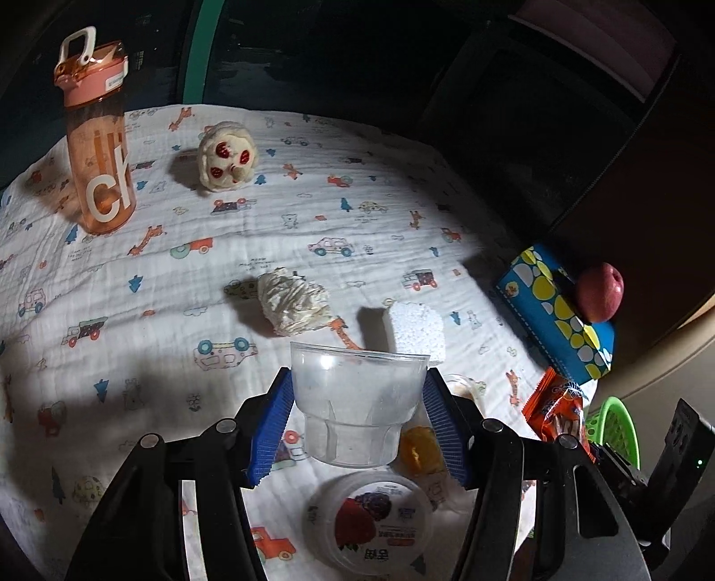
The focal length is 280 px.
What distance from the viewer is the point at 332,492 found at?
0.168m

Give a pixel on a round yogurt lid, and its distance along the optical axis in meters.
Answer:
(371, 521), 0.154 meters

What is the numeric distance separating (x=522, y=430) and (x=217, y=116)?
649mm

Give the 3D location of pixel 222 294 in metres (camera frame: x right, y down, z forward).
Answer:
(-0.124, -0.009, 0.232)

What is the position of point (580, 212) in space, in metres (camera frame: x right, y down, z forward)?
(0.405, -0.166, 0.355)

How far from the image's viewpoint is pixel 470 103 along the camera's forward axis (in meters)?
0.564

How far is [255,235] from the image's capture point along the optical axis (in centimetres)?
27.3

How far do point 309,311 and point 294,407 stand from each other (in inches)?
3.07

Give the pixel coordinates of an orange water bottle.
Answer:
(98, 148)

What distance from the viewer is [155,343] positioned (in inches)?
7.25

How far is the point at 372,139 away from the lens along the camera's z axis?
0.540 meters

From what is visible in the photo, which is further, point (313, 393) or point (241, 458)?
point (313, 393)

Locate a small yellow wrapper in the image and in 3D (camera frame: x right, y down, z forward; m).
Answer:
[420, 449], at (0.051, 0.116, 0.194)

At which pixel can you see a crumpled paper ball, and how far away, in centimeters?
(293,304), 20.0 centimeters

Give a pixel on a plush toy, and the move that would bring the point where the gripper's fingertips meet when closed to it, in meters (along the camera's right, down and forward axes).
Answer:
(228,157), offset (-0.147, -0.204, 0.129)

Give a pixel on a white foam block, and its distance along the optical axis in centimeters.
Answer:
[418, 333], 25.8 centimeters

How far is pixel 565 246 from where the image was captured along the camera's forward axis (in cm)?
39.9

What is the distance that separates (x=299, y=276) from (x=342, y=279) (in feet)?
0.154

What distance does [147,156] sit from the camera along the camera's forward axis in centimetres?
29.3

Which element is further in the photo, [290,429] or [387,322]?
[387,322]

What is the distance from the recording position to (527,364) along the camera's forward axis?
12.78 inches

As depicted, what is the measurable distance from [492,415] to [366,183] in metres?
0.388

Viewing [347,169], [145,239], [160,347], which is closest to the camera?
[160,347]
